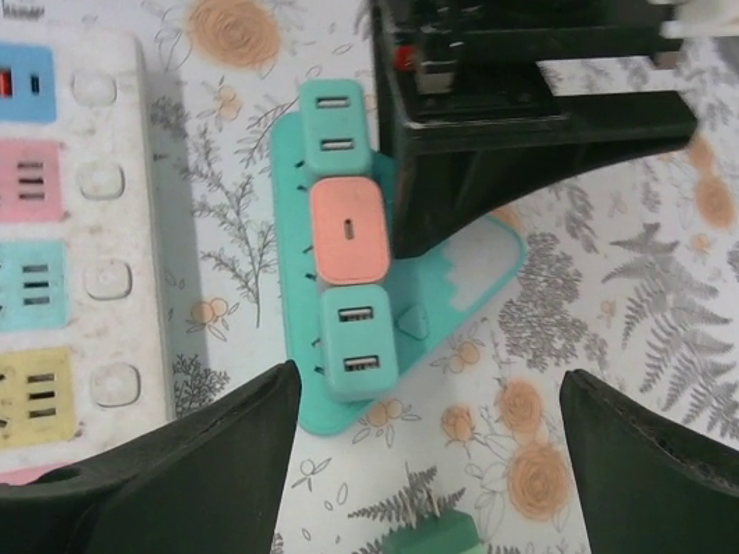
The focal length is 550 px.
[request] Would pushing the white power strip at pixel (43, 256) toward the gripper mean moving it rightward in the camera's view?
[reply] Yes.
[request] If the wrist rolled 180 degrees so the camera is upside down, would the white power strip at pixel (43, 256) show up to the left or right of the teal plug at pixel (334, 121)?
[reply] Right.
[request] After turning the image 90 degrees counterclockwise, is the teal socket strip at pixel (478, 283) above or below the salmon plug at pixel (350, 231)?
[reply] Above.
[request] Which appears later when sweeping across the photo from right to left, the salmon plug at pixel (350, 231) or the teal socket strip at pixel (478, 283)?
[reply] The salmon plug.
